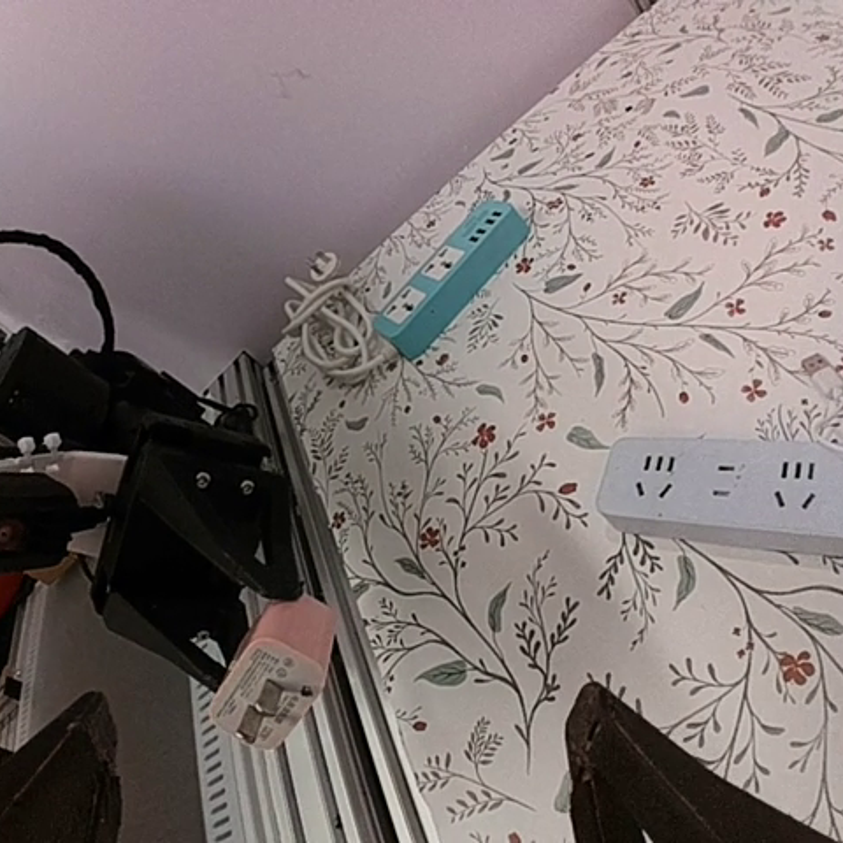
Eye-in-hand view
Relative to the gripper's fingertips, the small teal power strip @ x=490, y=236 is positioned 13.2 centimeters to the right, 2.7 centimeters up and 42.8 centimeters forward.
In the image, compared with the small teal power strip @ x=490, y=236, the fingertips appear lower.
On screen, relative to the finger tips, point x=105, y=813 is lower.
